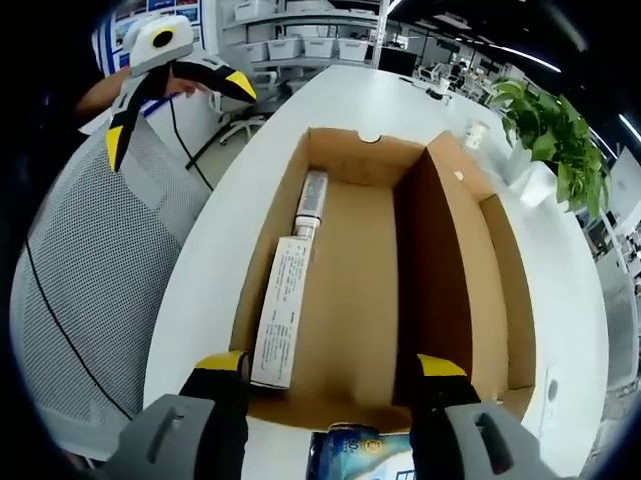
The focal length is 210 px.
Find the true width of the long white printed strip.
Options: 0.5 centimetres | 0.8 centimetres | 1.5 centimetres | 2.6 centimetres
2.6 centimetres
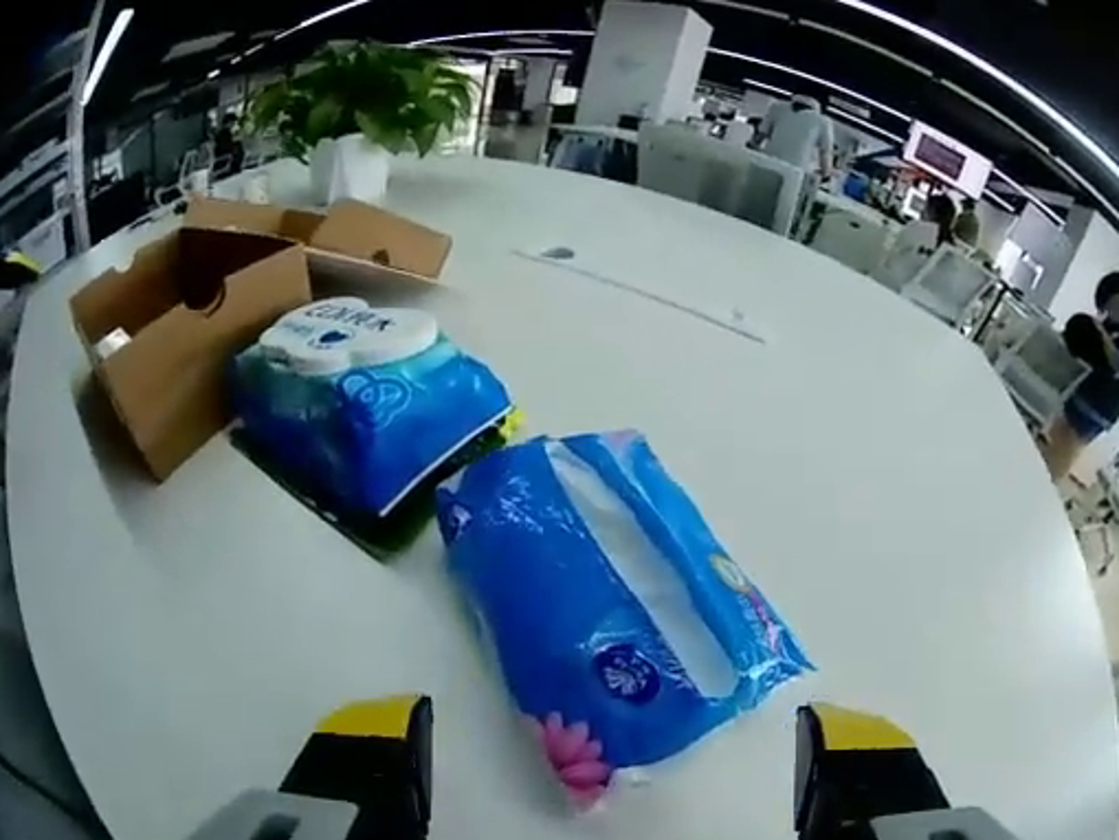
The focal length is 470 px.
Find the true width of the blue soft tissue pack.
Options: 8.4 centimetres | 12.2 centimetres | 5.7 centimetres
8.4 centimetres
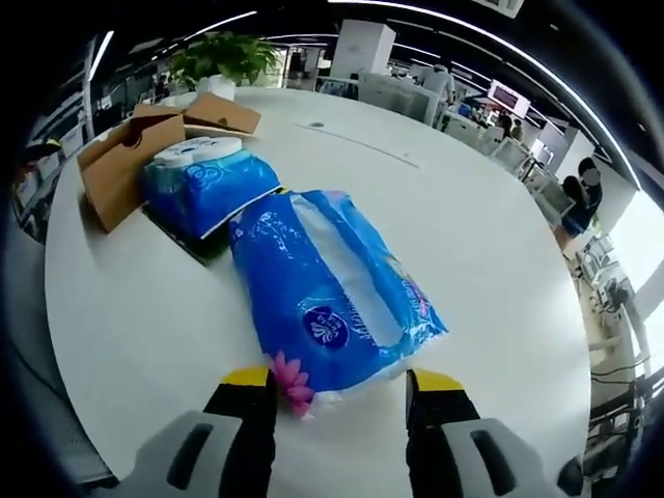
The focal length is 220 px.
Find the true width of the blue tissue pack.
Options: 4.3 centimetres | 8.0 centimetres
8.0 centimetres
